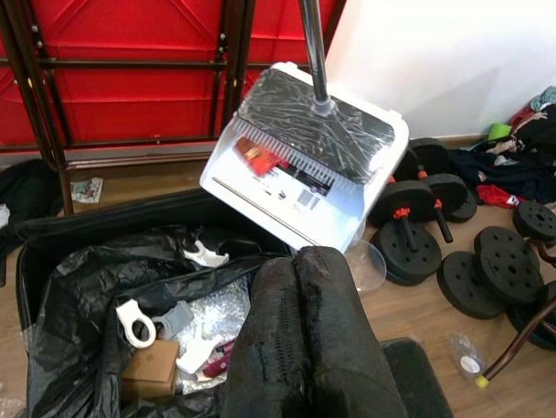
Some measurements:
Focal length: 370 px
(1) what is distance of the dustpan at (300,176) to the camera
Solution: 63.0 cm
(2) How much distance separates the camera from the surface at (324,131)?
Solution: 54.1 cm
(3) How do the surface at (8,256) and the surface at (543,258) compare, which is closer to the camera?
Solution: the surface at (8,256)
(4) In this photo, does the surface at (291,241) lie less than 130 cm from the point the shot was taken from?
Solution: yes
(5) I'd like the distance from the camera to the surface at (171,398).
Solution: 61.1 cm
